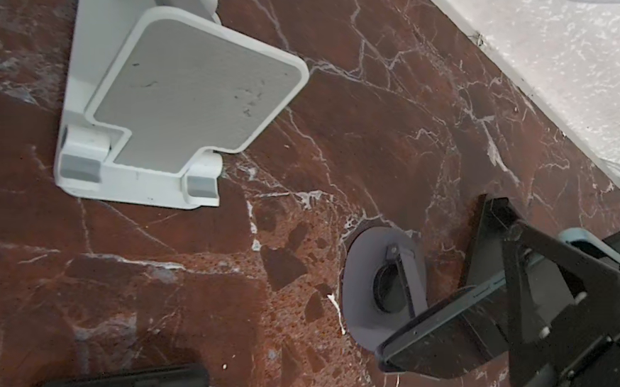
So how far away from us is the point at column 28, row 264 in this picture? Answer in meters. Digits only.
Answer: 0.242
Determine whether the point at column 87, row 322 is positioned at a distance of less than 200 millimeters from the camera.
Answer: No
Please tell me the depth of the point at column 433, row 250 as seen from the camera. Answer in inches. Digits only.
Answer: 15.3
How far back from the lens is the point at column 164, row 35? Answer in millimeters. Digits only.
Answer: 188
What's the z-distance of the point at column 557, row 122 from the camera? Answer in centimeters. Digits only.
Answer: 59.7
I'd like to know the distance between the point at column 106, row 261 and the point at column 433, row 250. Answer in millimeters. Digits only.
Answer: 231
